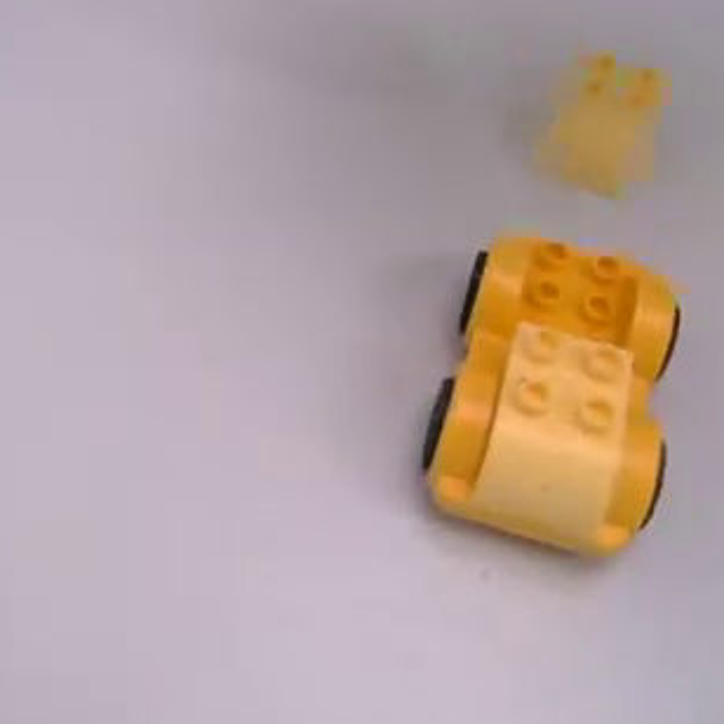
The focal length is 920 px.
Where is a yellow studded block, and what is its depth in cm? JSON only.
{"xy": [609, 104], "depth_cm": 32.5}
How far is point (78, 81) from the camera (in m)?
0.35
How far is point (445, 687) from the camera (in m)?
0.23
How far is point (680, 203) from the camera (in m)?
0.33
